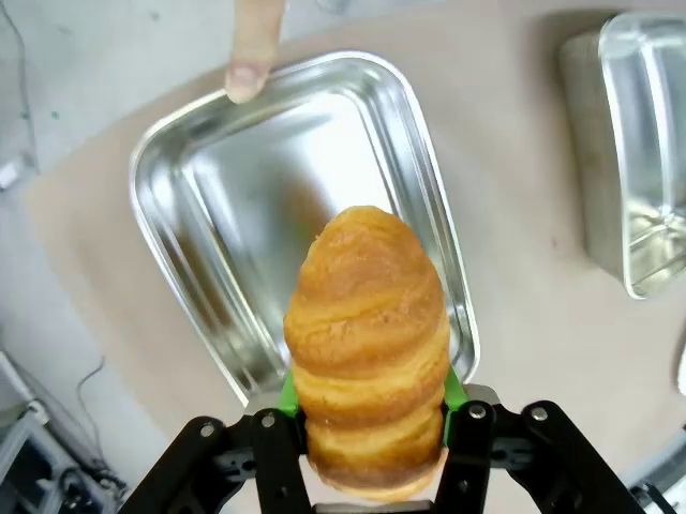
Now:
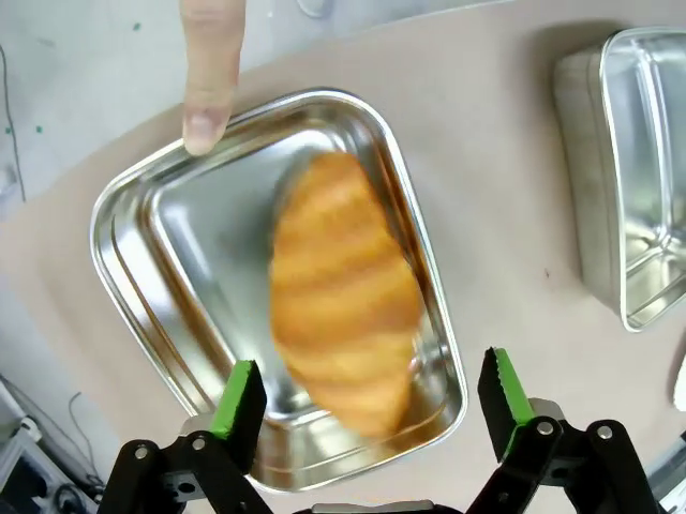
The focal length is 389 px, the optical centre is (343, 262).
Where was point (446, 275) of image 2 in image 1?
[459, 239]
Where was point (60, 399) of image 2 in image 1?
[69, 382]
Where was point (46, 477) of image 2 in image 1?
[52, 460]
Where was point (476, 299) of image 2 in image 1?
[487, 264]
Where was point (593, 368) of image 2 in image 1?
[599, 343]
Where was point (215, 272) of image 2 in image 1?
[244, 231]
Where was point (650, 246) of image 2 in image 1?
[653, 224]
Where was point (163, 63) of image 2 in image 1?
[180, 51]
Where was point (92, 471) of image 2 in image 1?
[98, 455]
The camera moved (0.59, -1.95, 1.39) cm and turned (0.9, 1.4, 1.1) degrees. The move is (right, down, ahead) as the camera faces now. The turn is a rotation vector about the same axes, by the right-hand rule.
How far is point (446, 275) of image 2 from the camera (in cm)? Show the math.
In image 1: (459, 239)
Lens distortion: small
Without the rotation = (459, 239) rotated by (-0.9, -1.4, -1.1) degrees = (448, 243)
Shift in y = 243 - 275 = -32 px
Pixels from centre = 243 - 262 = -19 px
Depth = (focal length × move down - pixels from centre × move ahead) / shift = (389 × (-1.95) - (-19) × 1.39) / (-32) = (-758.55 - (-26.41)) / (-32) = -732.14 / (-32) = 22.9 cm
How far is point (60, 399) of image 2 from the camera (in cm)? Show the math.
In image 1: (69, 382)
Lens distortion: too large to triangulate
Estimated depth ≈ 114.3 cm
